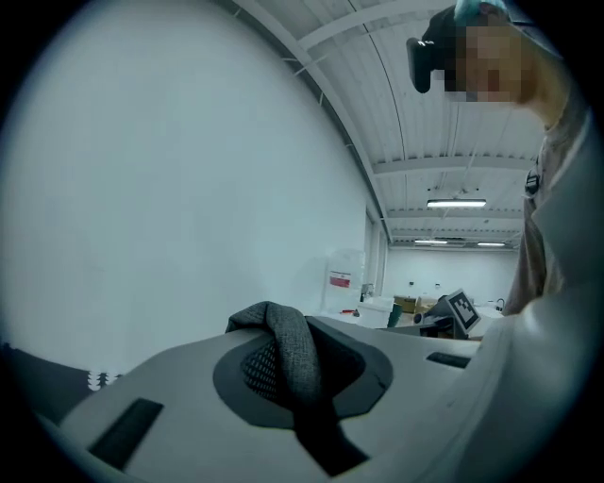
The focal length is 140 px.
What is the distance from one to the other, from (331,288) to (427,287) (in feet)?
20.134

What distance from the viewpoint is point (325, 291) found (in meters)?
1.078

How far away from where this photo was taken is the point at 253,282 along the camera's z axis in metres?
0.613

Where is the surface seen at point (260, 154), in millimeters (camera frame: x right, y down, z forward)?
(-203, -436, 625)

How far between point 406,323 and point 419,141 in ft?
13.741

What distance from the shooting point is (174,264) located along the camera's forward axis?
14.41 inches

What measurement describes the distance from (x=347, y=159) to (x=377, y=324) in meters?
2.157

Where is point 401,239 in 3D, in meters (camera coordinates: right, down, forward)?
(4.158, -0.126, 5.260)

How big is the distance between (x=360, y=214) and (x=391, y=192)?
142.8cm

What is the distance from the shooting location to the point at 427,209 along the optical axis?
9.711 ft

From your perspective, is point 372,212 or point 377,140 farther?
point 372,212

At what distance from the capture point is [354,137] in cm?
142.8

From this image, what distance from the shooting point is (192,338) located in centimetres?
38.3

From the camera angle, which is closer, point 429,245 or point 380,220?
point 380,220

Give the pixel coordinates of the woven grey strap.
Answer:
[288, 335]

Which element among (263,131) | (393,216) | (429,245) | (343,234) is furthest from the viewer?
(429,245)

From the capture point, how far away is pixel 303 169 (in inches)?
35.48

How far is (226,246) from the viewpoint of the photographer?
51.5 cm
